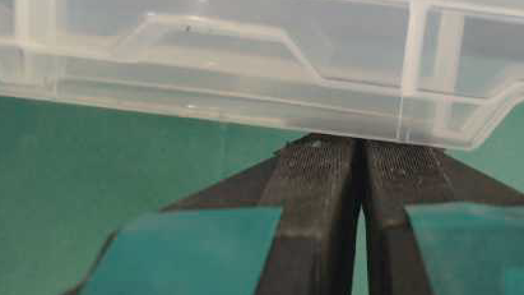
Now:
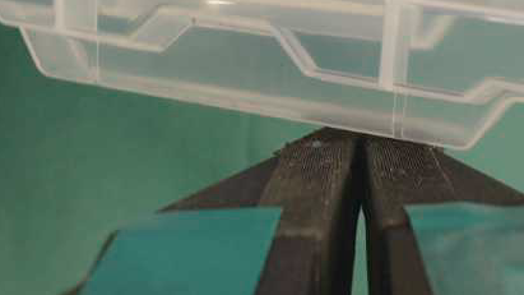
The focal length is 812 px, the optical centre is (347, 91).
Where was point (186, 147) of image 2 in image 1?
[153, 188]
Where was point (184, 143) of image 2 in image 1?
[150, 183]
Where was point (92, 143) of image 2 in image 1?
[41, 181]
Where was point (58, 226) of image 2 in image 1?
[2, 275]
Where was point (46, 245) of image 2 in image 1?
out of view
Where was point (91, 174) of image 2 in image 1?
[40, 216]
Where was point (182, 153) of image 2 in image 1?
[148, 195]
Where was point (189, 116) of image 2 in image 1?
[156, 152]
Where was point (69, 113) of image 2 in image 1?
[14, 145]
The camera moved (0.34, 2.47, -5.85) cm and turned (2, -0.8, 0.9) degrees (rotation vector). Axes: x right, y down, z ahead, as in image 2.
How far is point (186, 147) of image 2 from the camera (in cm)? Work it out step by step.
Same point in image 1: (153, 188)
Lens distortion: small
Without the rotation = (153, 188) rotated by (-2, 0.8, -0.9) degrees = (166, 219)
Disparity in y = 219 - 147 = 72 px
Pixels from centre = 219 - 91 = 128 px
Depth = (focal length × move down - pixels from centre × move ahead) / disparity = (812 × 2.47 - 128 × (-5.85)) / 72 = (2005.64 - (-748.8)) / 72 = 2754.44 / 72 = 38.3 cm
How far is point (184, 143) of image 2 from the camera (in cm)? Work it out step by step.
Same point in image 1: (150, 183)
Lens distortion: small
Without the rotation = (150, 183) rotated by (-2, 0.8, -0.9) degrees = (163, 214)
Disparity in y = 214 - 143 = 71 px
Pixels from centre = 214 - 91 = 123 px
Depth = (focal length × move down - pixels from centre × move ahead) / disparity = (812 × 2.47 - 123 × (-5.85)) / 71 = (2005.64 - (-719.55)) / 71 = 2725.19 / 71 = 38.4 cm
